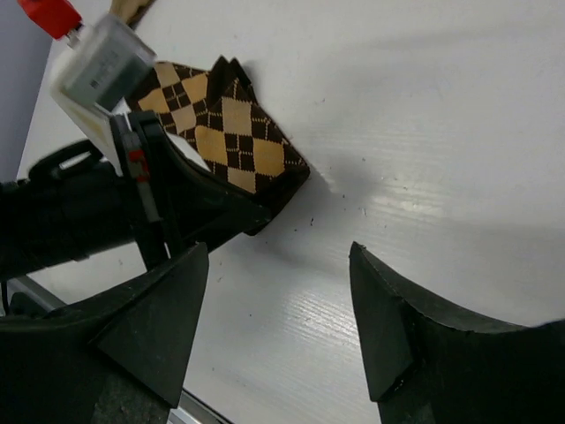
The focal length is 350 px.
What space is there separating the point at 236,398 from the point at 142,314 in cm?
24.8

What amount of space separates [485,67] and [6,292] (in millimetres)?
707

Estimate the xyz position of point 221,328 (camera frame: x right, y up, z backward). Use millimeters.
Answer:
(-62, -107, -315)

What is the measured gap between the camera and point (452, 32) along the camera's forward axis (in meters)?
0.243

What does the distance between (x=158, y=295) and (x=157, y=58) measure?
1.409ft

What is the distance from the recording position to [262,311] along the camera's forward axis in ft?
0.962

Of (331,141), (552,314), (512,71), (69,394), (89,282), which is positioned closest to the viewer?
(69,394)

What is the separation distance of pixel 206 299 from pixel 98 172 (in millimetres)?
168

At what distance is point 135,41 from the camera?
0.159 metres

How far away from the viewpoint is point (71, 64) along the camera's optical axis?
0.151 meters

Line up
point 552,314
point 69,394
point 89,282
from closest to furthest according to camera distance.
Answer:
point 69,394
point 552,314
point 89,282

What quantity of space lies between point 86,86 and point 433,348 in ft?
0.569

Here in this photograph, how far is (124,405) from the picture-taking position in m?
0.078

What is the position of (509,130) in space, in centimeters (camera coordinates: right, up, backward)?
(13.7, 5.0, -21.4)

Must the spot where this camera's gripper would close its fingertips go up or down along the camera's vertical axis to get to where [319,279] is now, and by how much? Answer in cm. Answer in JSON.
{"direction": "down", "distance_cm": 3.5}

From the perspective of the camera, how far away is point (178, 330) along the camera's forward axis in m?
0.112

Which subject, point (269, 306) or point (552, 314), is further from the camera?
point (269, 306)

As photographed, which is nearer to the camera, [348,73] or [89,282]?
[348,73]

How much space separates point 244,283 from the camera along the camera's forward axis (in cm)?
30.8

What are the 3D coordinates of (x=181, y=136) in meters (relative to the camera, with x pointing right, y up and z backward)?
(-0.120, 0.082, -0.385)

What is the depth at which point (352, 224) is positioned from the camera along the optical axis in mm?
261

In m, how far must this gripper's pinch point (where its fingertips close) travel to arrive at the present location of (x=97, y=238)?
0.123

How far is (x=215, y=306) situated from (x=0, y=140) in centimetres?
61.4

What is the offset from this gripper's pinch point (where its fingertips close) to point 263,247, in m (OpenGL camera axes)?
(-0.017, -0.014, -0.154)

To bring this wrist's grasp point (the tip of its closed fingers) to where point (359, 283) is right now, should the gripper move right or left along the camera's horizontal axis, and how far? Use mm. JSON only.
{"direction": "right", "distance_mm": 30}

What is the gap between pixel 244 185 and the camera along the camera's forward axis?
12.51 inches

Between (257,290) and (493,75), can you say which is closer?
(493,75)
